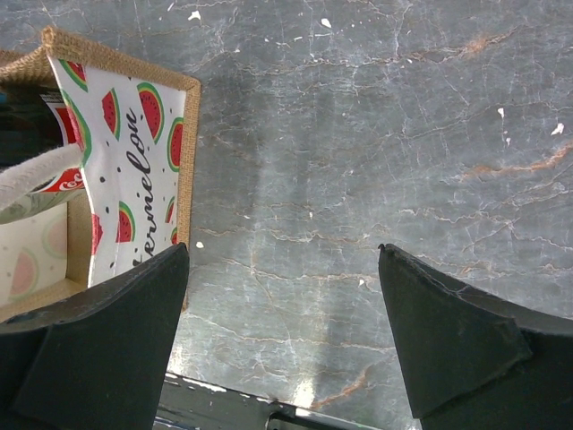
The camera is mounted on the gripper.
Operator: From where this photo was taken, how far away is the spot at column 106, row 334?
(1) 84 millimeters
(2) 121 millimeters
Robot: 1
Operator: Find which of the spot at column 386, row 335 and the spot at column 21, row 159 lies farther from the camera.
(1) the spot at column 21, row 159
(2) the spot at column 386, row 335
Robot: 2
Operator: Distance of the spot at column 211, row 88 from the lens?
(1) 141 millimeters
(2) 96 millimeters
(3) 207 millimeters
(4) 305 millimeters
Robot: 4
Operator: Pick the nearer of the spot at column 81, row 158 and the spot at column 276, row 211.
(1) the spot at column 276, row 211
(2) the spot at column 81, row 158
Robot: 2
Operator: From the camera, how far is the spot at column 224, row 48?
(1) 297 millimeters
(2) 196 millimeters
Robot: 1
